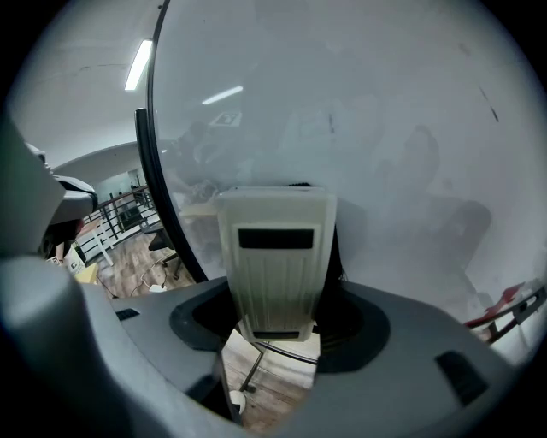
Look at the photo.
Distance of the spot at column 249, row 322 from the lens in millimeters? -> Around 77 millimeters.
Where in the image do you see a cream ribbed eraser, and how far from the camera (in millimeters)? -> column 276, row 264, 62 millimeters
